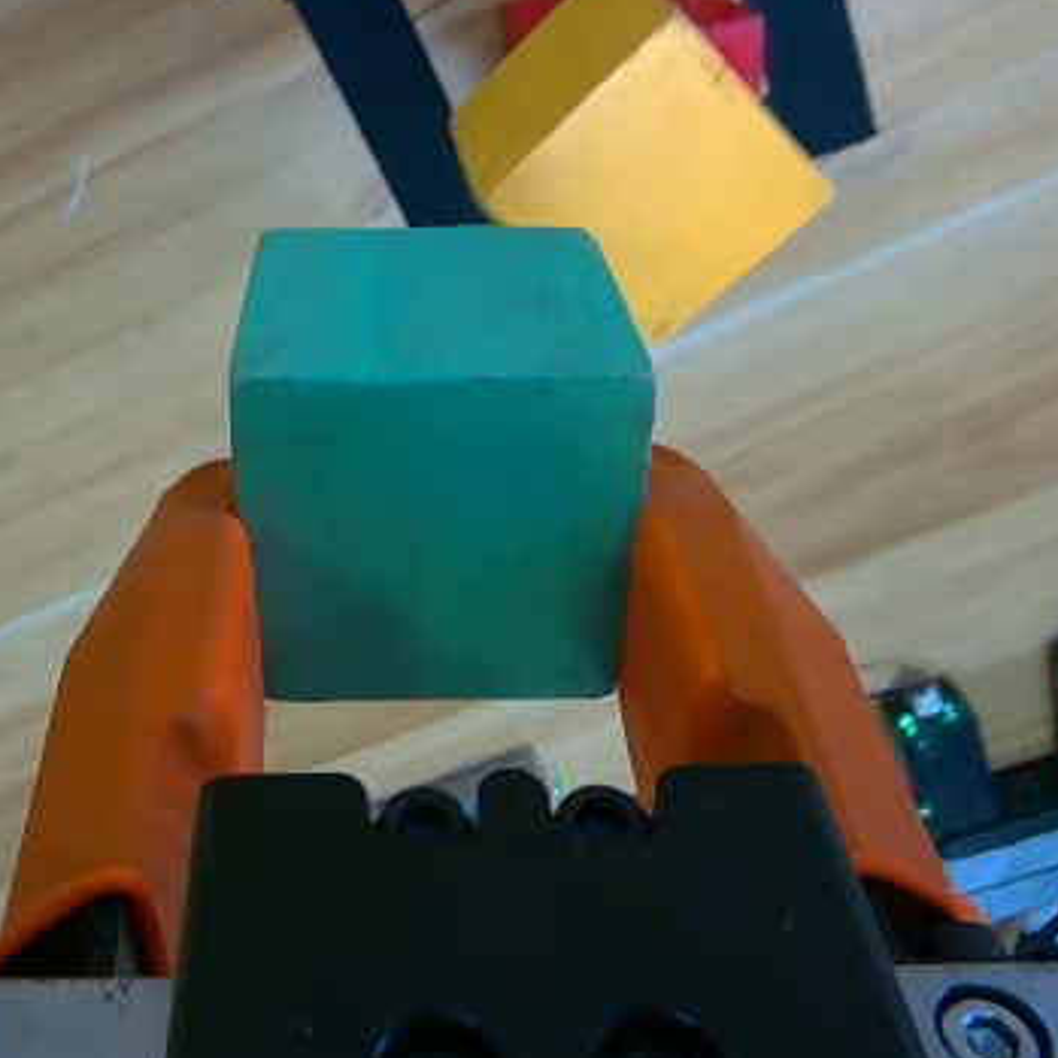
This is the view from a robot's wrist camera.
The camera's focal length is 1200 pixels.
Which is the closer of the two, the teal-green cube at [444, 389] or the yellow cube at [613, 131]?
1. the yellow cube
2. the teal-green cube
Answer: 2.
Measure how far the teal-green cube at [444, 389] and the yellow cube at [613, 131] are from each other.
1. 7.6 centimetres
2. 12.3 centimetres
3. 4.7 centimetres
Answer: 1.
Looking at the teal-green cube at [444, 389], how wide is it?
1. 1.3 centimetres
2. 2.3 centimetres
3. 4.0 centimetres
4. 7.1 centimetres
Answer: 3.
